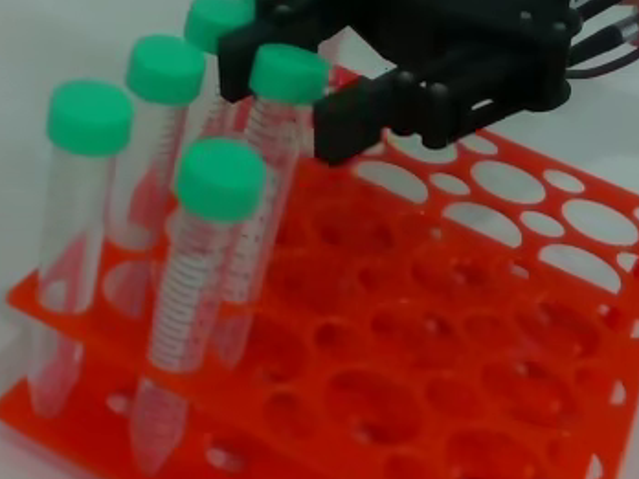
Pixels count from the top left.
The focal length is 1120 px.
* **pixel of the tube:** (x=256, y=171)
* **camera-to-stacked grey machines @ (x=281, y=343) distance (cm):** Not in the image
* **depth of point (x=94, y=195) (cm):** 26.9
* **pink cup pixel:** Pink cup not visible
